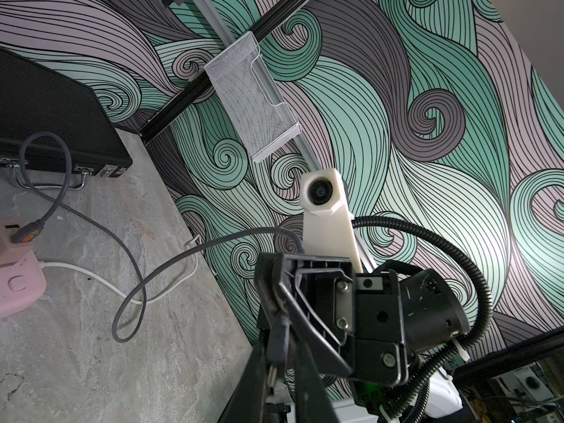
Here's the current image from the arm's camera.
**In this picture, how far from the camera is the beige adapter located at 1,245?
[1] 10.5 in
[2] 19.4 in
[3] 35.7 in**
[1] 10.5 in

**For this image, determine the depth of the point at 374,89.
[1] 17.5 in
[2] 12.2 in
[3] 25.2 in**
[3] 25.2 in

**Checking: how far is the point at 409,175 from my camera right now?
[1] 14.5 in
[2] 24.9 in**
[2] 24.9 in

